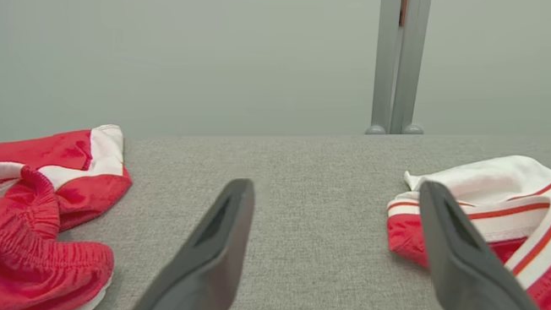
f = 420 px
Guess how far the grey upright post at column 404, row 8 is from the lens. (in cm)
63.9 cm
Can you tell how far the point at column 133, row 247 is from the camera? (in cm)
27.9 cm
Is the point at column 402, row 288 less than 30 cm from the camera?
Yes
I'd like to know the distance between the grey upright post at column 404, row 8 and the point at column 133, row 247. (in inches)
21.7 in
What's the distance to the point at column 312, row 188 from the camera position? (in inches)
12.9 in
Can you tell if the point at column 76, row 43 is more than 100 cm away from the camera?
No
